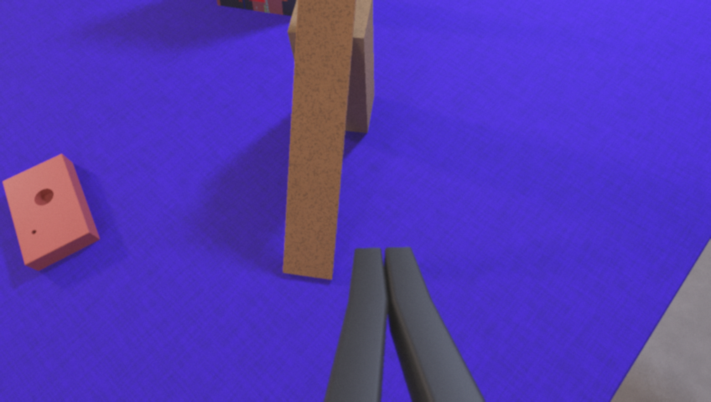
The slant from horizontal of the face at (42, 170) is 0°.
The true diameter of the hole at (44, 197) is 17mm.
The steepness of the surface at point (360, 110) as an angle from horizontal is 90°.
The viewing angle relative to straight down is 26°.
